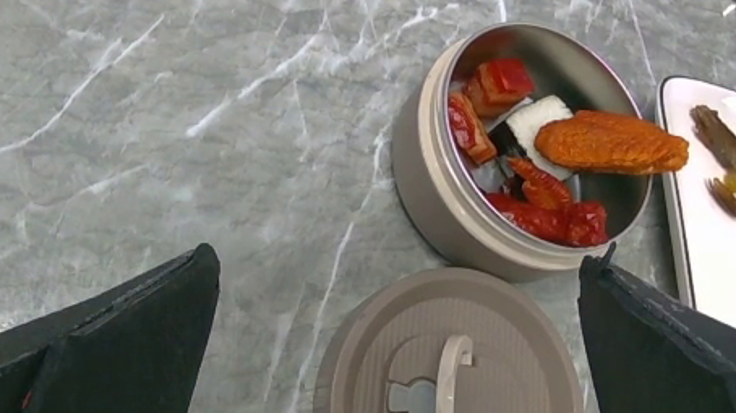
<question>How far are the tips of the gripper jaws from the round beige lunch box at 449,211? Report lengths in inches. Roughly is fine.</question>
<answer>About 4 in</answer>
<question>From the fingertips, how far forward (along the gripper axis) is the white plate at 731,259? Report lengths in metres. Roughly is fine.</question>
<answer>About 0.12 m</answer>
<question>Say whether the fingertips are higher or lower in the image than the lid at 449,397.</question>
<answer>Higher</answer>
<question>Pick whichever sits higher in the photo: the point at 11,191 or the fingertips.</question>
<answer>The point at 11,191</answer>
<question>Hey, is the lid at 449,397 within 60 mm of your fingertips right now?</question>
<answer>No</answer>
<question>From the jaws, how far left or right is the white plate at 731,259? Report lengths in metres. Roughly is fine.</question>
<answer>Right 0.18 m</answer>
